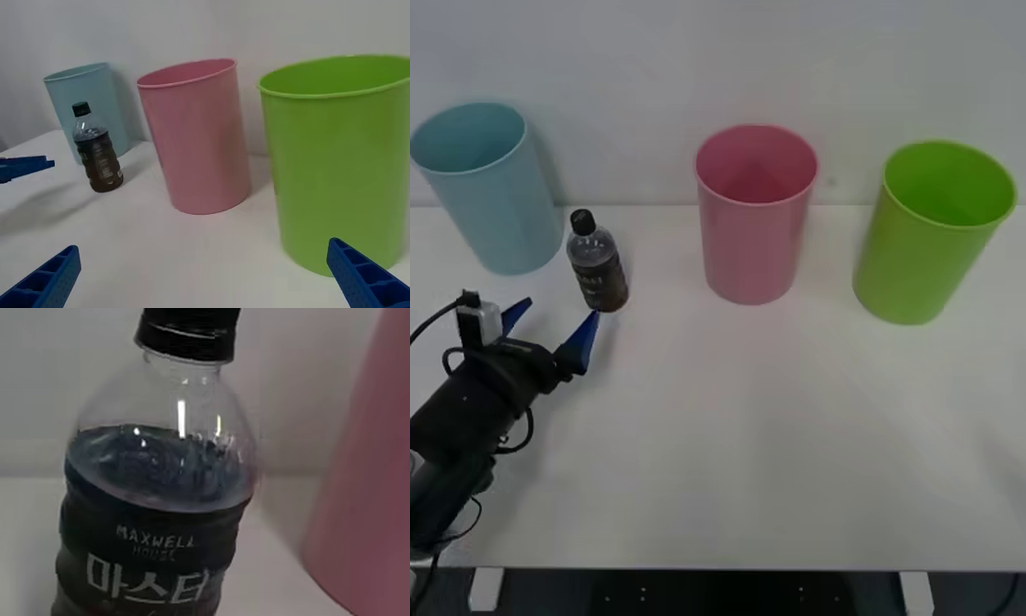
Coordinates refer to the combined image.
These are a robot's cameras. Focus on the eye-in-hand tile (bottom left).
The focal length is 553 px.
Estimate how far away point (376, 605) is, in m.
0.33
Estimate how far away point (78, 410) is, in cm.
40.9
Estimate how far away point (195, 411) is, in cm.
17.3
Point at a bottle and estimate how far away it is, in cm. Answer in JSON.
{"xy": [152, 523], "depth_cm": 17.4}
